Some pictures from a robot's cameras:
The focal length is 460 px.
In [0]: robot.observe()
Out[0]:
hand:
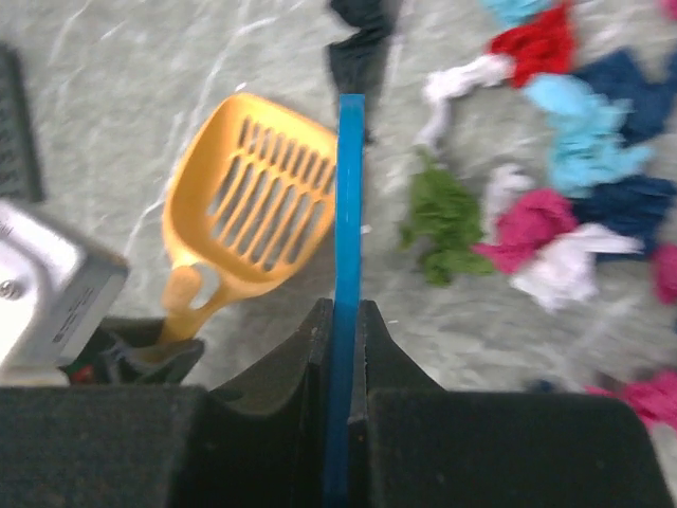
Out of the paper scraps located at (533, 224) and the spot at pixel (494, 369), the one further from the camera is the spot at pixel (494, 369).
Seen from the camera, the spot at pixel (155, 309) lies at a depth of 14 inches.
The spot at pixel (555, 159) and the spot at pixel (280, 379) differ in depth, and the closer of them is the spot at pixel (280, 379).
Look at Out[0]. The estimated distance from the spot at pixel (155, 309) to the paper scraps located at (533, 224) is 11 inches.
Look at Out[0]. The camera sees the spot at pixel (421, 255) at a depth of 11 inches.
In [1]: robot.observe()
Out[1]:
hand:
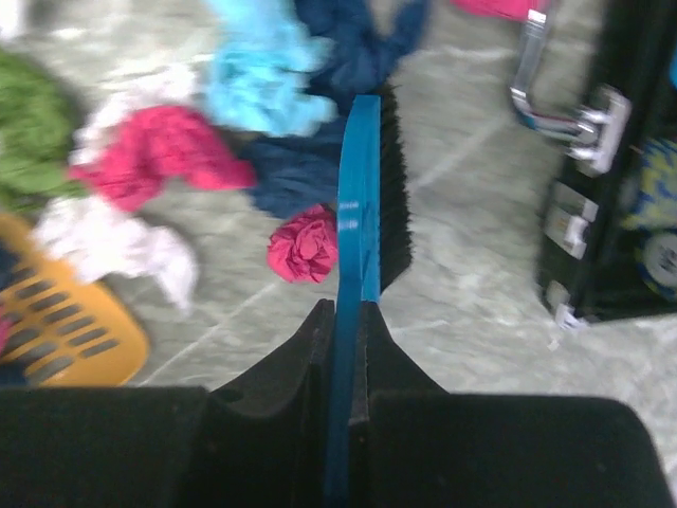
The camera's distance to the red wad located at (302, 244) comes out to 8 inches.
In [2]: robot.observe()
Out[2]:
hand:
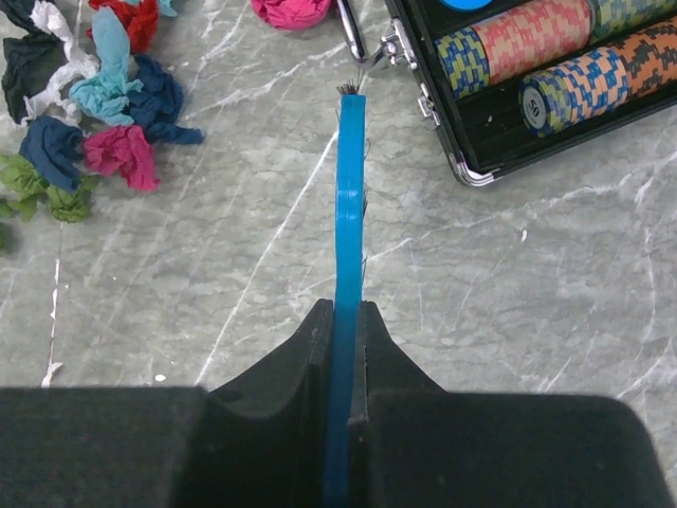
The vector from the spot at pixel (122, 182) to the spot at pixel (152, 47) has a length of 4 inches.
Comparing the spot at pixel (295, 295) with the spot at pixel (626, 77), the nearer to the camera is the spot at pixel (626, 77).
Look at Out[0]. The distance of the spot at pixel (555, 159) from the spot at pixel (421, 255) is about 4 inches.
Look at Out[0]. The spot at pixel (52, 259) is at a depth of 5 inches.
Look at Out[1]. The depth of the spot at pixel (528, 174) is 9 inches.
